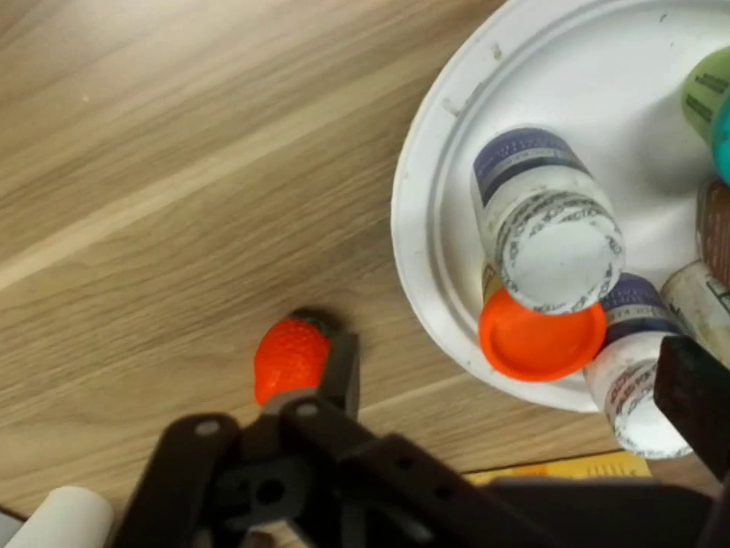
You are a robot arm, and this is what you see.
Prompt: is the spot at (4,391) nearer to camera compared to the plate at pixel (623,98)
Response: No

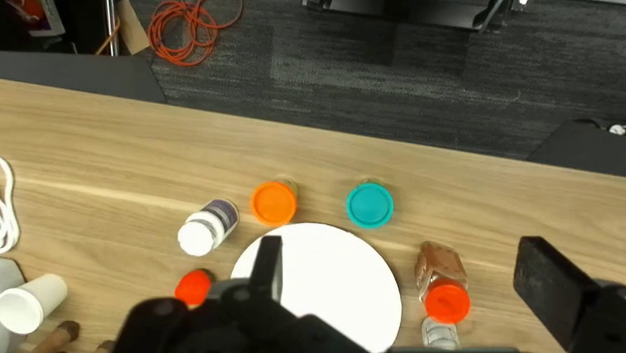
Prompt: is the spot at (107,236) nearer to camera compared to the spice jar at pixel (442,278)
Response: No

